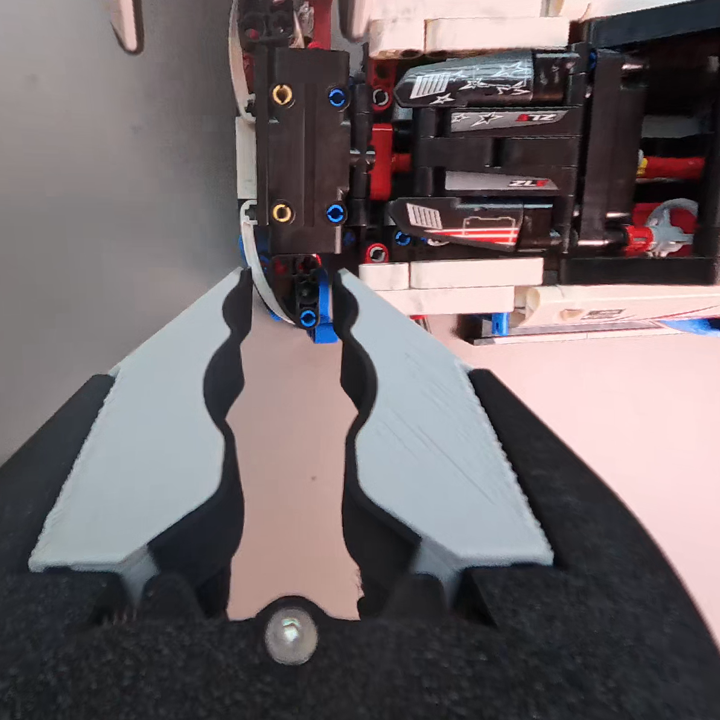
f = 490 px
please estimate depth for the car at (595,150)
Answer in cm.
Depth: 14.5 cm.

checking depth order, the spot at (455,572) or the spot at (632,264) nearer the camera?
Closer: the spot at (455,572)

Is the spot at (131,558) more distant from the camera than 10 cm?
Nope.

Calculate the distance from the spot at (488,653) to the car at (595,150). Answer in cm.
~13.8 cm

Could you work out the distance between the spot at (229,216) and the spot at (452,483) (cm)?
roughly 13.0 cm

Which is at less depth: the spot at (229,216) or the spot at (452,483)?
It's the spot at (452,483).

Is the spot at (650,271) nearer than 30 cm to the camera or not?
Yep.

